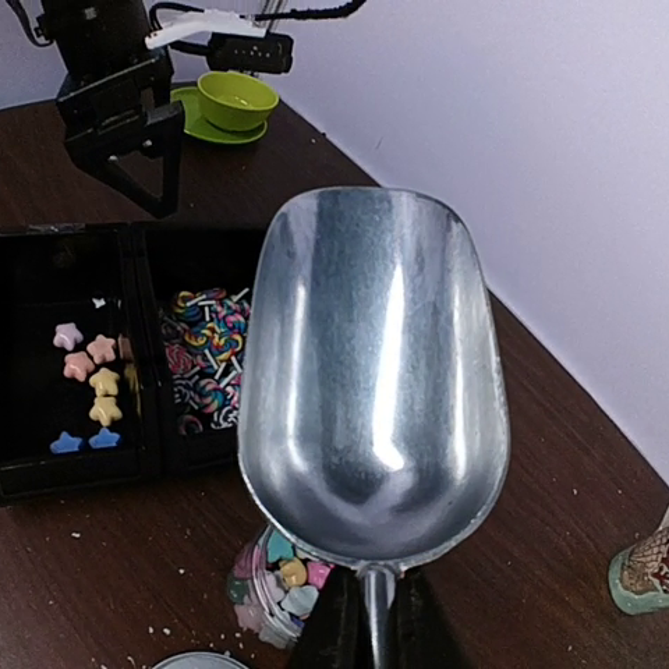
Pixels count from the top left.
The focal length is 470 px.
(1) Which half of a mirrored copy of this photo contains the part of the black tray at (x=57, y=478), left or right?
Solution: right
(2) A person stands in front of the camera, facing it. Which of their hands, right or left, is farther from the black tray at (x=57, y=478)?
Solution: left
